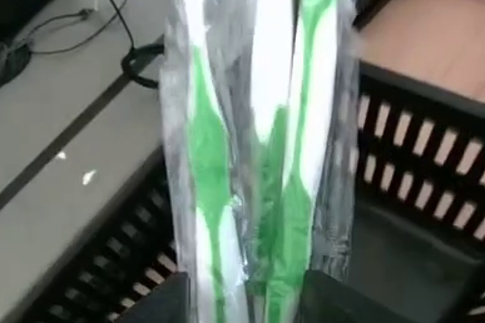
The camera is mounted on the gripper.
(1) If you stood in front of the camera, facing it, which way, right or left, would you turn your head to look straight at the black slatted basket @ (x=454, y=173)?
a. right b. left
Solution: b
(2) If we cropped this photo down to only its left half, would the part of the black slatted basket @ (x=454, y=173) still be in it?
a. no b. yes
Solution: a
